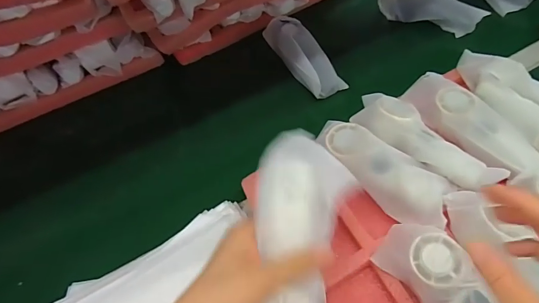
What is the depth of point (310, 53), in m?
0.616
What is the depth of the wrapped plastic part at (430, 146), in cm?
45.9
